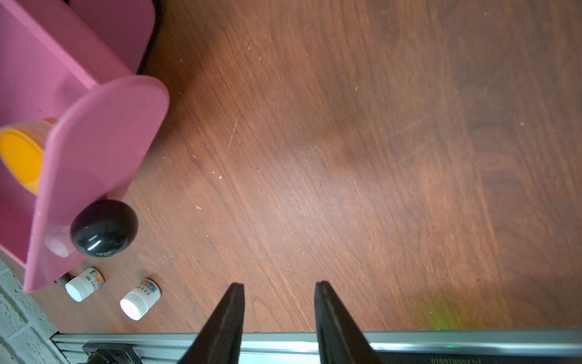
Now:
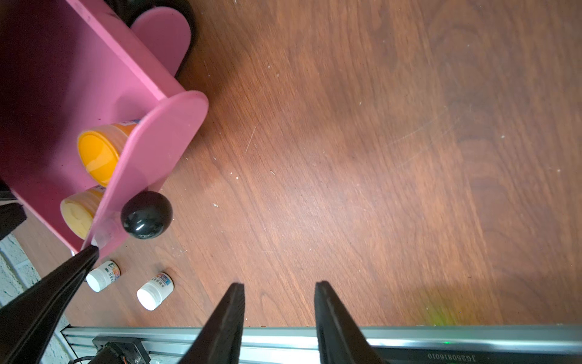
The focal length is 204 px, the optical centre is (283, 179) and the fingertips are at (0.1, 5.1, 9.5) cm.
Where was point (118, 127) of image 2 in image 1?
[51, 123]
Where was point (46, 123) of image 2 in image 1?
out of view
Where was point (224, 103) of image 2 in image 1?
[200, 93]
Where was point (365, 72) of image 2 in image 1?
[361, 50]
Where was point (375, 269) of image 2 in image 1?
[374, 273]
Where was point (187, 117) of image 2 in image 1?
[139, 109]
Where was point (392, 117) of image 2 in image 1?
[393, 104]
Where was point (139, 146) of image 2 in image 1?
[67, 148]
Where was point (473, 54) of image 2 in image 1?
[491, 25]
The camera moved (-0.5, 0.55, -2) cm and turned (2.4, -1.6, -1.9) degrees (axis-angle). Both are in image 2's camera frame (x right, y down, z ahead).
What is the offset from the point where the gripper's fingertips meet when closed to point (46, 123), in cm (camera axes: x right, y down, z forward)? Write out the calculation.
Same point in image 1: out of view, so can't triangulate
Depth by eye ≈ 17.1 cm
Right of the camera ≈ -20.0 cm
Down from the camera ≈ -4.4 cm
Offset = (right, down, depth) − fingertips = (-20.0, -4.4, 17.1) − (0.1, 5.1, 9.5) = (-20.1, -9.5, 7.6) cm
Between the fingers? no
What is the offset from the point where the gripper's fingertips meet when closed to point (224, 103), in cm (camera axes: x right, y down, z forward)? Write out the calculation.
Same point in image 1: (200, 93)
Lens distortion: small
Corrected for the turn = (200, 93) rotated by (-2.4, 1.6, 1.9) degrees = (211, 101)
Shift in x = 211 − 224 = -13 px
Pixels from centre = 211 − 283 = -72 px
Depth = (focal length × move right − pixels from centre × move ahead) / shift = (204 × (-0.5) − (-72) × (-2)) / (-13) = (-102 − 144) / (-13) = -246 / (-13) = 18.9 cm
Right of the camera ≈ -5.5 cm
Down from the camera ≈ -6.5 cm
Offset = (right, down, depth) − fingertips = (-5.5, -6.5, 18.9) − (0.1, 5.1, 9.5) = (-5.6, -11.6, 9.4) cm
Between the fingers? no
